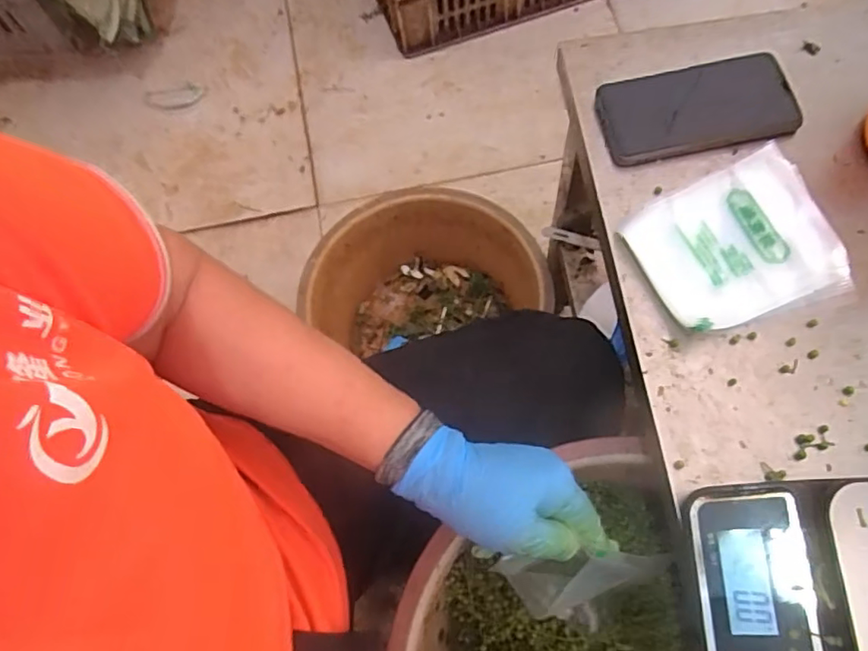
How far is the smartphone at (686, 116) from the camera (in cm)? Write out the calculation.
Edge pixels: (600, 128), (792, 90)
True size across the view ~ 15.7 cm
Size in the image = sqrt((792 - 600)**2 + (128 - 90)**2) = 196 px
Focal length ~ 580 px
Distance = focal length * true size / size in the image = 580 * 15.7 / 196 = 46.5 cm
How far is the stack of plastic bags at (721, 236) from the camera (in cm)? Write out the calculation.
Edge pixels: (654, 292), (819, 210)
True size across the view ~ 13.7 cm
Size in the image = sqrt((819 - 654)**2 + (292 - 210)**2) = 184 px
Distance = focal length * true size / size in the image = 580 * 13.7 / 184 = 43.2 cm
